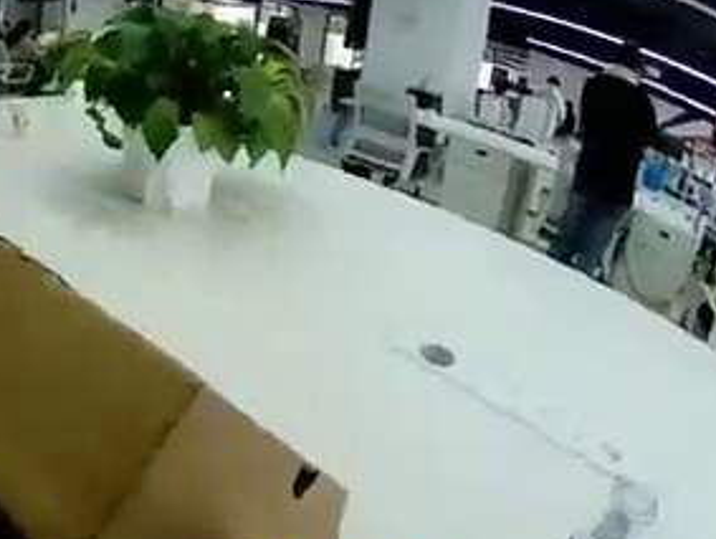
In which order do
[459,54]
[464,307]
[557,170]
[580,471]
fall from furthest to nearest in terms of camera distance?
[459,54] > [557,170] > [464,307] > [580,471]

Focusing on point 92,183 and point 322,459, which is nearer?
point 322,459

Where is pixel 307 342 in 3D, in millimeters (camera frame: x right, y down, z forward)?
(-46, 67, 489)

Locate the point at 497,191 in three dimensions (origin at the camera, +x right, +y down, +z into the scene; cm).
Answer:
(85.6, -46.9, 312.4)

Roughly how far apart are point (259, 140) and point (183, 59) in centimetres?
15.2

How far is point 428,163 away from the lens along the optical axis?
3.45 metres

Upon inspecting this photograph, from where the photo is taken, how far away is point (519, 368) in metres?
0.56

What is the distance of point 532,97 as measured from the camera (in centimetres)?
521.5

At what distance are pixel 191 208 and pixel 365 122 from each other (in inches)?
111.96

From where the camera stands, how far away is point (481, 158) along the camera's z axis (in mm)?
3110

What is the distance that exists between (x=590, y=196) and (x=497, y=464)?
2.50 metres

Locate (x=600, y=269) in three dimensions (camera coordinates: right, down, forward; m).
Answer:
(1.404, -0.032, 2.819)

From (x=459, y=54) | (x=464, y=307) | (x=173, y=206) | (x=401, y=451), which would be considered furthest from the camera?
(x=459, y=54)

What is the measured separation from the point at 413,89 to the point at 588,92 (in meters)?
3.17

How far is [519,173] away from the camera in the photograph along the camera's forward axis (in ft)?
10.59

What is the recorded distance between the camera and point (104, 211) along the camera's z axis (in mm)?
673

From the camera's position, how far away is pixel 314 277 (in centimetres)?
63.2

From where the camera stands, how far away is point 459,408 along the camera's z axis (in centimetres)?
45.9

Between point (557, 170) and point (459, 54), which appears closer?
point (557, 170)

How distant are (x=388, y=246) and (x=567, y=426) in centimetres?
40.4

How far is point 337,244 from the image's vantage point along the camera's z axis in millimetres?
754

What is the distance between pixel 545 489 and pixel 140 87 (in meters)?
0.62

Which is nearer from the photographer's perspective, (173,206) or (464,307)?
(464,307)
